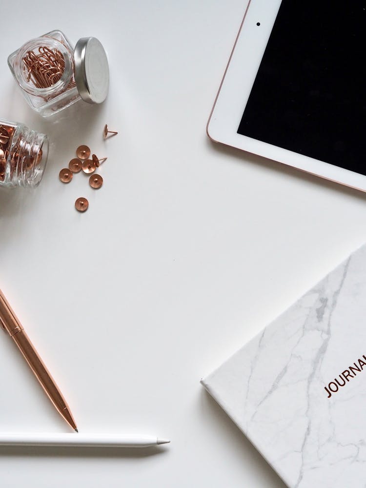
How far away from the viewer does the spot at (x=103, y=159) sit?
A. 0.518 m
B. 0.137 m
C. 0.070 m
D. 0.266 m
A. 0.518 m
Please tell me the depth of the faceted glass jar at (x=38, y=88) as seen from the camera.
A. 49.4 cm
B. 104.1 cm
A. 49.4 cm
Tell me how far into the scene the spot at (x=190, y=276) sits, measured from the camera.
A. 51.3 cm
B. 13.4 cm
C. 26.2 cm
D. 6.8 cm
A. 51.3 cm
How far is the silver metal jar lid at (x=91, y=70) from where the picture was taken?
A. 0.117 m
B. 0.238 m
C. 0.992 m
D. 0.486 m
D. 0.486 m
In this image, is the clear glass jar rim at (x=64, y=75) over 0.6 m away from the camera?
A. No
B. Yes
A. No
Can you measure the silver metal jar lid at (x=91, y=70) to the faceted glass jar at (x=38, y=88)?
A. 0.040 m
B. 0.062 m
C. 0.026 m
A. 0.040 m
